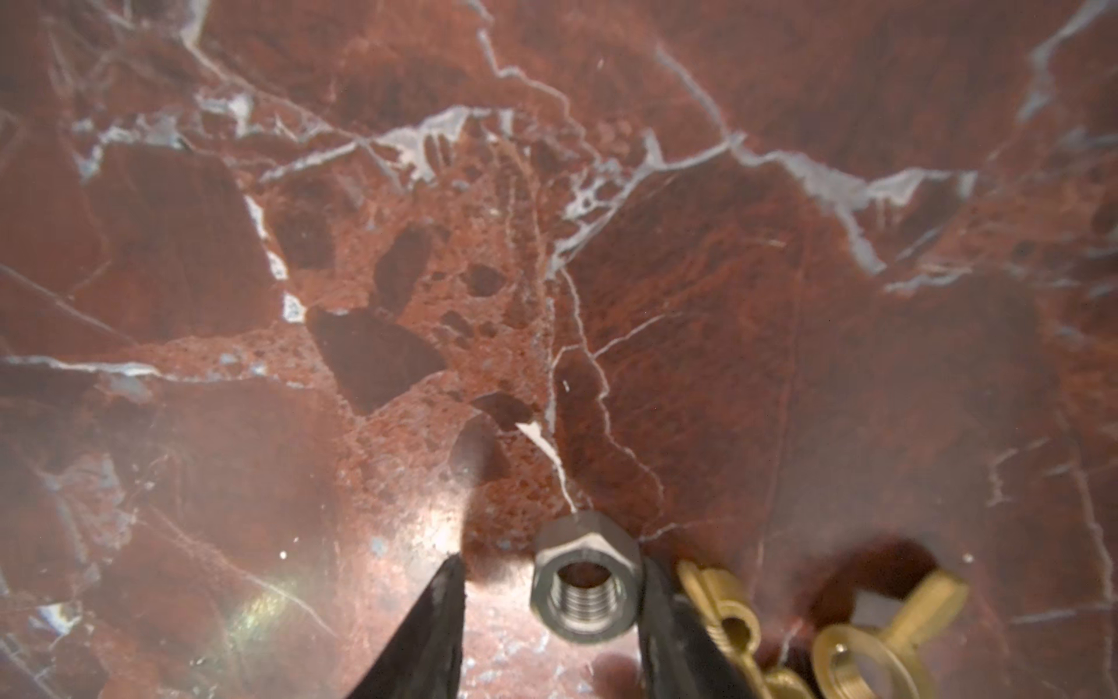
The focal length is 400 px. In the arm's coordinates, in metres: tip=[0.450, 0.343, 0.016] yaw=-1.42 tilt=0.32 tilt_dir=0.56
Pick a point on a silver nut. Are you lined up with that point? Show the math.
Silver nut: pixel (586, 584)
Going straight down, the gripper lands at: (540, 579)
Offset right in the image ≈ 0.010 m
Offset up in the image ≈ -0.002 m
Image right, in the arm's axes = (cos(yaw), sin(yaw)) = (cos(-1.42), sin(-1.42)) = (0.150, -0.989)
Image up, in the arm's axes = (-sin(yaw), cos(yaw)) = (0.989, 0.150)
Move = offset right × image right + offset up × image up = 0.010 × (0.150, -0.989) + (-0.002) × (0.989, 0.150) = (0.000, -0.010) m
Goal = tip + move = (0.450, 0.343) + (0.000, -0.010) = (0.450, 0.333) m
Distance to move = √(0.000² + (-0.010)²) = 0.010 m
Lined up (within 0.02 m)? 0.010 < 0.02, so yes
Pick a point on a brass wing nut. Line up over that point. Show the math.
Brass wing nut: pixel (871, 635)
Going straight down, the gripper lands at: (540, 579)
Offset right in the image ≈ 0.070 m
Offset up in the image ≈ -0.004 m
Image right, in the arm's axes = (cos(yaw), sin(yaw)) = (cos(-1.42), sin(-1.42)) = (0.150, -0.989)
Image up, in the arm's axes = (-sin(yaw), cos(yaw)) = (0.989, 0.150)
Move = offset right × image right + offset up × image up = 0.070 × (0.150, -0.989) + (-0.004) × (0.989, 0.150) = (0.007, -0.070) m
Goal = tip + move = (0.450, 0.343) + (0.007, -0.070) = (0.457, 0.273) m
Distance to move = √(0.007² + (-0.070)²) = 0.070 m
Lined up already (within 0.02 m)? 0.070 ≥ 0.02, so no
